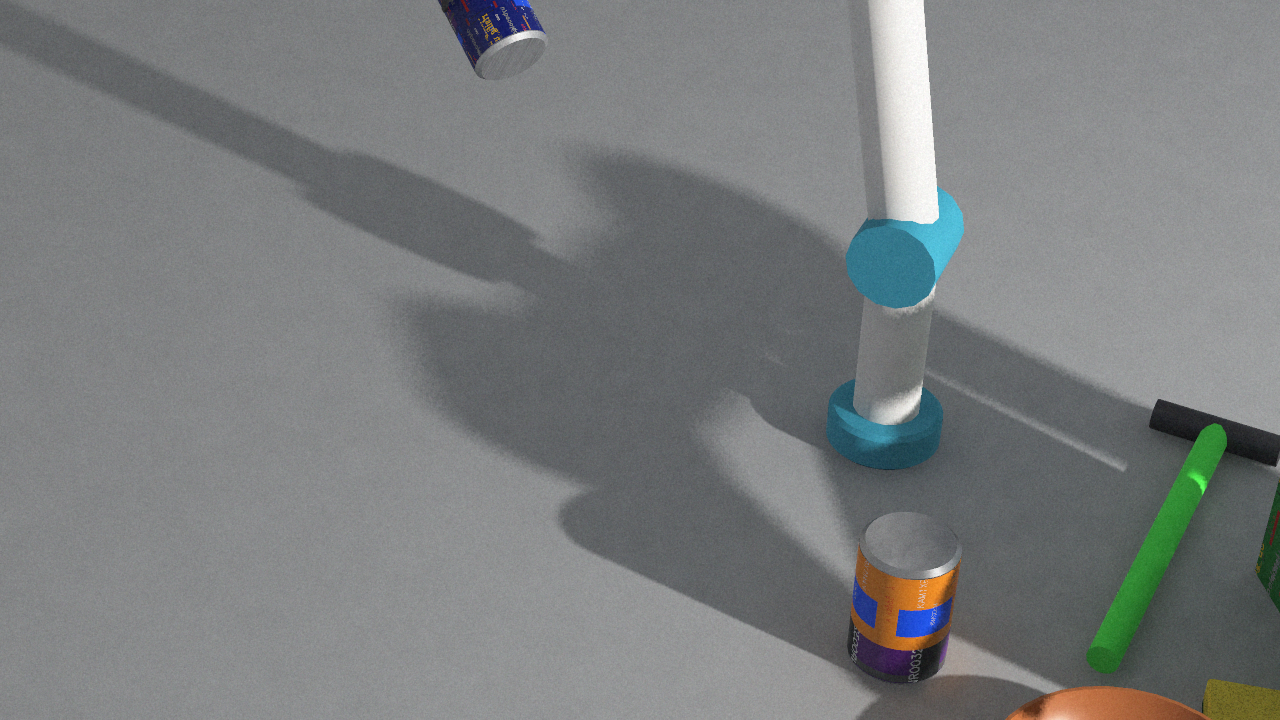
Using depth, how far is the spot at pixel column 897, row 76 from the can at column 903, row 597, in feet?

1.3

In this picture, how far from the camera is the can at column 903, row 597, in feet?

4.6

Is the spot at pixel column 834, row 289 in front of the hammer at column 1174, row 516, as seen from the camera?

nope

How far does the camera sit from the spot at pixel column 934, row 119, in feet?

7.2

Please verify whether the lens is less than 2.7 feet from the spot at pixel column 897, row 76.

nope

